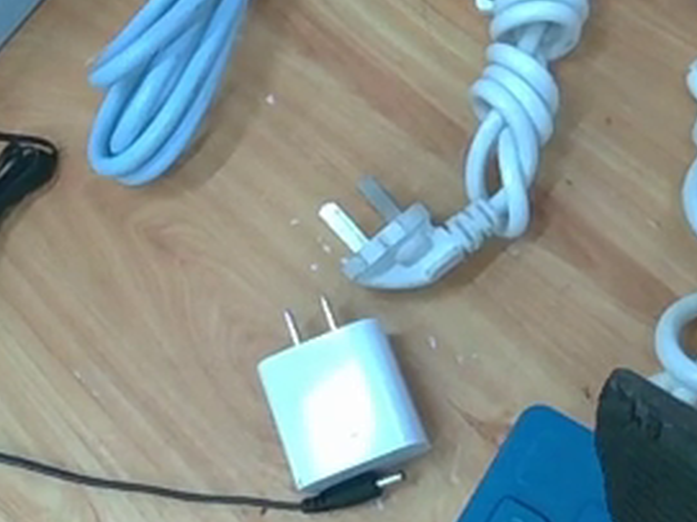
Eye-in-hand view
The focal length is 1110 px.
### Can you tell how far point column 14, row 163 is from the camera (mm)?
404 mm

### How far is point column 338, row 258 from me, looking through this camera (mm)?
379 mm

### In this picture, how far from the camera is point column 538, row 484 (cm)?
25.9 cm

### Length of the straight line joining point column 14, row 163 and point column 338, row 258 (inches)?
5.0 in

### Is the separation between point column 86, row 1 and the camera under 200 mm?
nope

